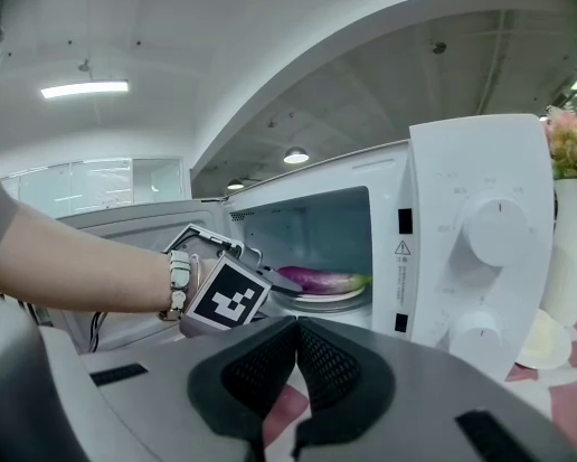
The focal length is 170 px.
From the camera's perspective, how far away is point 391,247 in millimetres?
141

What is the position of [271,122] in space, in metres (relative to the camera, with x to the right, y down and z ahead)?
(-0.402, -2.372, 3.357)

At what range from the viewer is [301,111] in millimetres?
3136

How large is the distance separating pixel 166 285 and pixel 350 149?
18.205 feet

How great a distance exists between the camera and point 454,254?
0.265ft

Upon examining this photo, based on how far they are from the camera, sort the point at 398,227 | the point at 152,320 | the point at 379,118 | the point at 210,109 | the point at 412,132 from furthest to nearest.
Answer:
1. the point at 379,118
2. the point at 210,109
3. the point at 152,320
4. the point at 398,227
5. the point at 412,132

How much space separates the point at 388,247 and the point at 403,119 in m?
4.889

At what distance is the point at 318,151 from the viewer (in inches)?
184.41

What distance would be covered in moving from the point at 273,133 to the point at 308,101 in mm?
1151

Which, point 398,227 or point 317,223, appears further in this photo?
point 317,223

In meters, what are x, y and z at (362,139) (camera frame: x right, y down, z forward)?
(2.061, -2.615, 4.191)

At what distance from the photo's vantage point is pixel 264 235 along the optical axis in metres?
0.432

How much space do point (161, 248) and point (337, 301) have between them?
1.008 ft

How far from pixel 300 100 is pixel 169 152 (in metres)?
2.653

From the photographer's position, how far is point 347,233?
440mm

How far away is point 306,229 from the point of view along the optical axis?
1.722ft

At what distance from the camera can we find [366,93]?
258.7 cm

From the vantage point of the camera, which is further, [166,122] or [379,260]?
[166,122]

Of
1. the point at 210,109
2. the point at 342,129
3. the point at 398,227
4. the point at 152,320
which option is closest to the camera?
the point at 398,227

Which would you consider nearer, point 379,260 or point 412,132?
point 412,132

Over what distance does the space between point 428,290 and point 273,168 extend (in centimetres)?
570.0

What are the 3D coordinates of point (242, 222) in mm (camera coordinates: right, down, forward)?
(-102, -20, 367)

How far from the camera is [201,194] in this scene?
5148 millimetres
